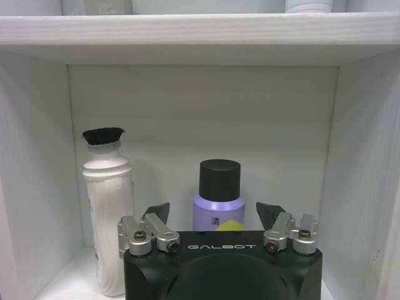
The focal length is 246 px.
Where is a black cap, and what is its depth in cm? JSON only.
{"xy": [219, 181], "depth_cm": 18.9}
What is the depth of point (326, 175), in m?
0.240
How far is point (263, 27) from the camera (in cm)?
14.4
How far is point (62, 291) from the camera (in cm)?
22.1
